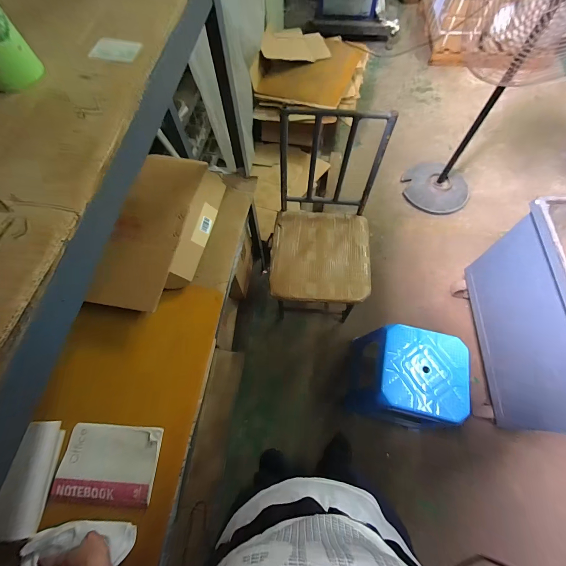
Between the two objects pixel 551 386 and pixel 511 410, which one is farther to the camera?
pixel 511 410

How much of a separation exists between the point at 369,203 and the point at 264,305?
0.988 m

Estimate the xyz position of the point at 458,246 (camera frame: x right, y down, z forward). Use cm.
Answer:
(95.0, -19.6, 151.5)

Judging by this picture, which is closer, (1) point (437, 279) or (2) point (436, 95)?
(1) point (437, 279)

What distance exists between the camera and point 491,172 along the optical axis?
183.1 centimetres

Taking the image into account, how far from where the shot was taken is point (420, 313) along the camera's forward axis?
1477 millimetres

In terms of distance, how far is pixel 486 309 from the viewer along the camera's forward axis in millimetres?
1165

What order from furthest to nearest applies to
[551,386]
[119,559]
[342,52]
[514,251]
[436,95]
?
[436,95]
[342,52]
[514,251]
[551,386]
[119,559]

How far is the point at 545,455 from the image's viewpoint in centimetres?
108.9

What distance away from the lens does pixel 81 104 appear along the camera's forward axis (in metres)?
0.318

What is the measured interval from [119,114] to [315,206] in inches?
54.91

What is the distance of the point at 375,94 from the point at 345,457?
226.9 centimetres

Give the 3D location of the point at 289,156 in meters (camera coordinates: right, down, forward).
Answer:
(0.036, -0.734, 1.623)

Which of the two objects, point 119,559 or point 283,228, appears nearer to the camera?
point 119,559

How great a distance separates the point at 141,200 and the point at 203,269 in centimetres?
24.3

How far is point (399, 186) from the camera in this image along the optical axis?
1.783 metres

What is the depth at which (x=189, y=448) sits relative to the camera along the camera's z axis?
654 mm

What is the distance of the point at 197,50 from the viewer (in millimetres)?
965

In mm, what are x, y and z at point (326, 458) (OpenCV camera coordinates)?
(179, 723, 1150)

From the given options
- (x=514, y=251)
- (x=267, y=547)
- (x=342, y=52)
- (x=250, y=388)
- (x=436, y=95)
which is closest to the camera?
(x=267, y=547)

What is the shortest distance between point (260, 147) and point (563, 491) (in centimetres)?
214.1

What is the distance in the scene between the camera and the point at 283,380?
1.345m

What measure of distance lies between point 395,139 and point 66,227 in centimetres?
227.4
